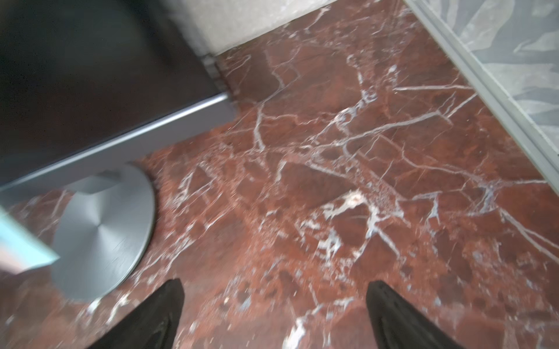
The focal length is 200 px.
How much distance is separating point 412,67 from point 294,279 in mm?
304

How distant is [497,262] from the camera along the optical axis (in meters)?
0.183

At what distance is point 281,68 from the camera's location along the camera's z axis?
332mm

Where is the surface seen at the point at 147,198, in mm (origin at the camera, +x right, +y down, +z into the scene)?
(-195, 33, 304)

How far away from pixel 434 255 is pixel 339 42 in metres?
0.305

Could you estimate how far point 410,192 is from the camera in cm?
22.1

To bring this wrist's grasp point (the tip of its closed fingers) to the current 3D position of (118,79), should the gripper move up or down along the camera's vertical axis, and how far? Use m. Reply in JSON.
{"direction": "up", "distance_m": 0.084}

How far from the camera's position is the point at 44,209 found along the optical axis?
0.380 metres

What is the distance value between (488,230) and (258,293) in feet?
0.804

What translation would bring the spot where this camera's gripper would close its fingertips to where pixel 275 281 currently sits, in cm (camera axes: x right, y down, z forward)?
(0.3, 6.5, 13.4)

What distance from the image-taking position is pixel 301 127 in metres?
0.286

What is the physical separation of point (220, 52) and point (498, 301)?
0.500 meters

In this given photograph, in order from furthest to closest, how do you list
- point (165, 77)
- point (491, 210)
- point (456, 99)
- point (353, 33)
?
point (353, 33), point (456, 99), point (491, 210), point (165, 77)

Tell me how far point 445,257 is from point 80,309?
1.559 feet

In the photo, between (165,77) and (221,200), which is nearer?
(165,77)

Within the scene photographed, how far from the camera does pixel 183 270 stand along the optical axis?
26.4cm

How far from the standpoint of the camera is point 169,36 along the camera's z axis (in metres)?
0.063

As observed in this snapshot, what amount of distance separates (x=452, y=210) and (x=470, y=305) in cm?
8.2

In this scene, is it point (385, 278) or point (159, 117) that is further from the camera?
point (385, 278)

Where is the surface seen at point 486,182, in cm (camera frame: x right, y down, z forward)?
(22.4, 0.7, 20.5)

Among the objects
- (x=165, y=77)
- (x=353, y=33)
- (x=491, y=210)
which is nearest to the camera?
(x=165, y=77)

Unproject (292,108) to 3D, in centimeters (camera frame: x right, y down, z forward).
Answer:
(2.9, -9.6, 30.1)

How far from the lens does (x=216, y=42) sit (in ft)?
1.324

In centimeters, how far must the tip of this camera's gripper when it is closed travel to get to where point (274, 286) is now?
14.9

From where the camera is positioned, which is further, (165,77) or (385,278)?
(385,278)

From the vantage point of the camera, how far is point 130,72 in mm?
70

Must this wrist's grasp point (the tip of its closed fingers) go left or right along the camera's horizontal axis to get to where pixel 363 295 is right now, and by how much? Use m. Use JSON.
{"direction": "right", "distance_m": 0.093}
